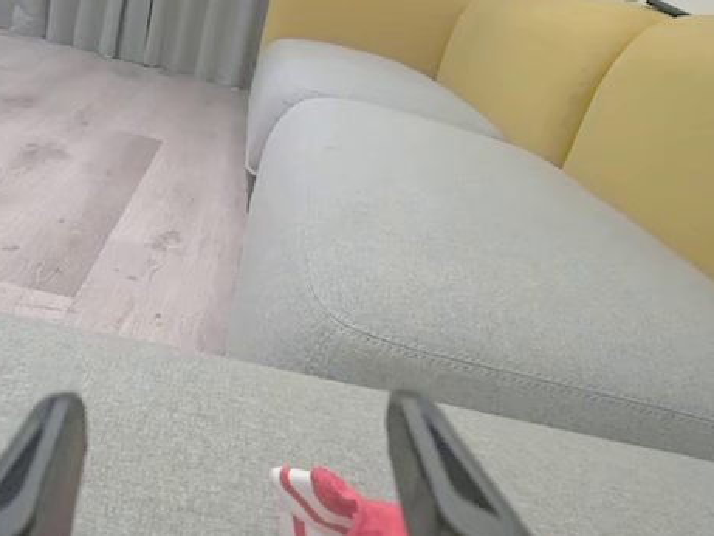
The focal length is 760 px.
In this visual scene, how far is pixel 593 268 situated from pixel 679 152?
0.578 meters

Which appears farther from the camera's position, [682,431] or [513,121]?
[513,121]

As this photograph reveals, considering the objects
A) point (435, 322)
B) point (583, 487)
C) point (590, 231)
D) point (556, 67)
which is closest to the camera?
point (583, 487)

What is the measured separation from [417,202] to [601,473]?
0.503 metres

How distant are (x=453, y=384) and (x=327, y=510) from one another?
0.361 meters

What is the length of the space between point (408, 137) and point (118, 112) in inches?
60.30

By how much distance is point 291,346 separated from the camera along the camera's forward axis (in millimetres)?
596

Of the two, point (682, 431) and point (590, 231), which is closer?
point (682, 431)

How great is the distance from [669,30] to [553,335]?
3.504ft

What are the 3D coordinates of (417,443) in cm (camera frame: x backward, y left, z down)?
(-9.4, -0.7, 2.2)

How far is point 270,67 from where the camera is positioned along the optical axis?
7.343 feet

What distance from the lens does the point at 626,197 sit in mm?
1399

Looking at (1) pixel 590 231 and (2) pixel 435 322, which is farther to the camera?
(1) pixel 590 231

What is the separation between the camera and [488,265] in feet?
2.338

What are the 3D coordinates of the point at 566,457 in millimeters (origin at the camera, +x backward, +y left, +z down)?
(-398, -105, 97)

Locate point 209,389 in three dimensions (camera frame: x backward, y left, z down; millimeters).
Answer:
(-353, 70, 58)

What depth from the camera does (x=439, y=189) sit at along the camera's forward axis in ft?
3.078

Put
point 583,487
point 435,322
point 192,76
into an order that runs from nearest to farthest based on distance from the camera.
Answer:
point 583,487 < point 435,322 < point 192,76

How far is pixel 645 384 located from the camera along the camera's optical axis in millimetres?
622

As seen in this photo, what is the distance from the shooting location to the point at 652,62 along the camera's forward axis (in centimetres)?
146.7

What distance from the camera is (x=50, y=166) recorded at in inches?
69.06

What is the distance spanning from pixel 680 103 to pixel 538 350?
0.874m

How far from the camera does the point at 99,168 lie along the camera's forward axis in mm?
1843
